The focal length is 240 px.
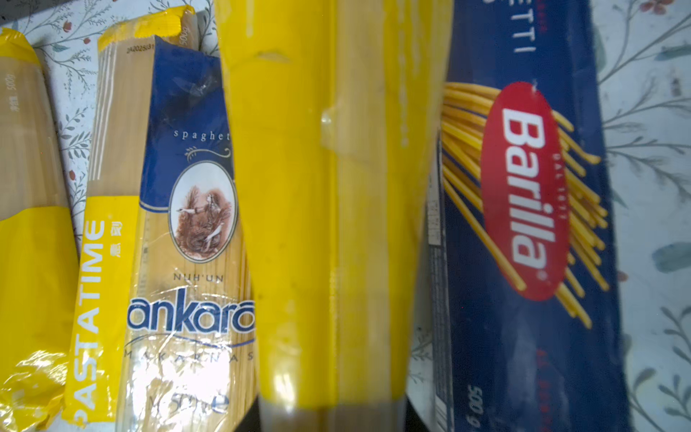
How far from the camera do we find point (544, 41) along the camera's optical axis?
0.10 m

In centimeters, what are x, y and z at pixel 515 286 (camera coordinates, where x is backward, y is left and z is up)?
(-9.7, -7.3, -2.8)

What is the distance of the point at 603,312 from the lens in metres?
0.10

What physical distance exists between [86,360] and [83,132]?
0.580 ft

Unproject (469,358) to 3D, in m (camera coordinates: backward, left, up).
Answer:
(-0.104, -0.059, -0.059)

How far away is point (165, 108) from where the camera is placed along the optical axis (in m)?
0.15

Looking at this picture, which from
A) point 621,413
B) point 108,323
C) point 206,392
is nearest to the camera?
point 621,413

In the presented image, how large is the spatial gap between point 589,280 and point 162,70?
9.46 inches

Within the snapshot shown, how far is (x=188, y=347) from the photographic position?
0.14 meters

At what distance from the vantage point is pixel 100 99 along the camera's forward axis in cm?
17.6

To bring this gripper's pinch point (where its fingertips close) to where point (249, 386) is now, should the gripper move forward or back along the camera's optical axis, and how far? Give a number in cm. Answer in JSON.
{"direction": "forward", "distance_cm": 4.6}

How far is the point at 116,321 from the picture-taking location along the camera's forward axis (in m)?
0.16

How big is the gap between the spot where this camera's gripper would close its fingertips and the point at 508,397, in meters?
0.07

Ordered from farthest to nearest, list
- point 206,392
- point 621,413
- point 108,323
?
1. point 108,323
2. point 206,392
3. point 621,413

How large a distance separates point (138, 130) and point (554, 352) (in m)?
0.25

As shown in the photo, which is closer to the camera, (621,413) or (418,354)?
(621,413)

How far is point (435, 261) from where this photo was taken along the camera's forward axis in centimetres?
12.0

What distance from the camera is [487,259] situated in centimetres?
10.1

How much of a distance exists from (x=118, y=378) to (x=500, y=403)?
0.22 metres

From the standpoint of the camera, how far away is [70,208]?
0.21m

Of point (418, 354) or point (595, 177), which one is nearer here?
point (595, 177)

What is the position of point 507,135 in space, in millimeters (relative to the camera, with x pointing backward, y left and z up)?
(-102, -74, 29)

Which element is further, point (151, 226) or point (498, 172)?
point (151, 226)

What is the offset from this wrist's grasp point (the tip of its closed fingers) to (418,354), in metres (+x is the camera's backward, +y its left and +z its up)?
(-0.048, -0.051, -0.029)

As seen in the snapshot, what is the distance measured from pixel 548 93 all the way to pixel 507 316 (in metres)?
0.09

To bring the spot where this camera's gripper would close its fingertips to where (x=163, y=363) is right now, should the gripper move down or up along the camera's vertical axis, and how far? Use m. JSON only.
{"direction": "down", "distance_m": 0.032}

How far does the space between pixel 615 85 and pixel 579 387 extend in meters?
0.14
